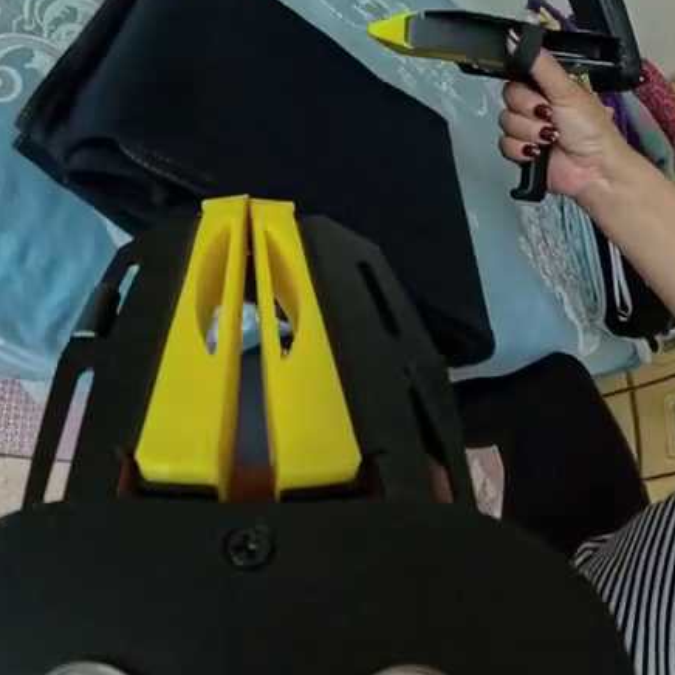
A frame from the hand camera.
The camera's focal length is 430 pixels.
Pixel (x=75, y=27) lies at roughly 27 centimeters from the camera.
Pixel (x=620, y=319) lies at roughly 97 centimeters from the camera.
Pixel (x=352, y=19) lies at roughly 62 centimeters from the camera.
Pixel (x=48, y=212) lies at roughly 24 centimeters from the camera.
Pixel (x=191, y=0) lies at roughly 28 centimeters from the camera.
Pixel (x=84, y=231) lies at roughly 26 centimeters from the camera.
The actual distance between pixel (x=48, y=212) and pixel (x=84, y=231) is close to 3 centimeters.
